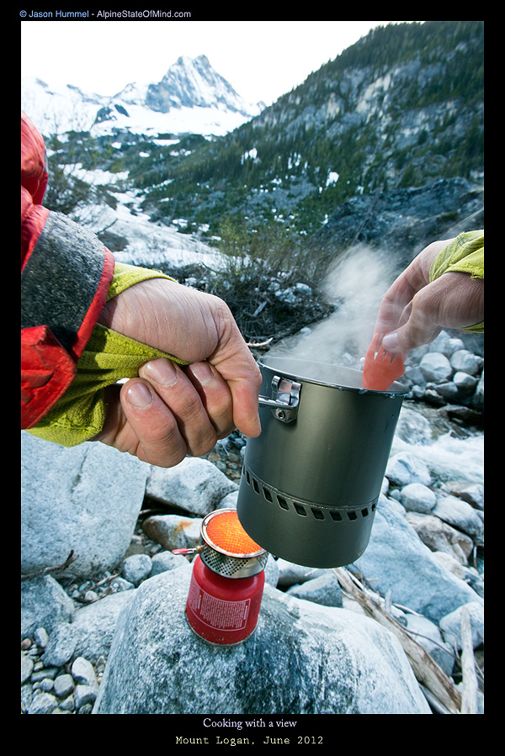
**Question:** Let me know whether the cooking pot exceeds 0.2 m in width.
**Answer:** No.

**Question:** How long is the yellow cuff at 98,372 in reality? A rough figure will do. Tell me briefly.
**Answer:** It's about 0.14 m long.

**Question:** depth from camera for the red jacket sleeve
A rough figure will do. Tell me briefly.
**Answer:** Looks like 0.26 m.

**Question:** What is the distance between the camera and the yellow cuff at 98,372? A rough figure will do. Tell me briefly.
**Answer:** 0.30 m.

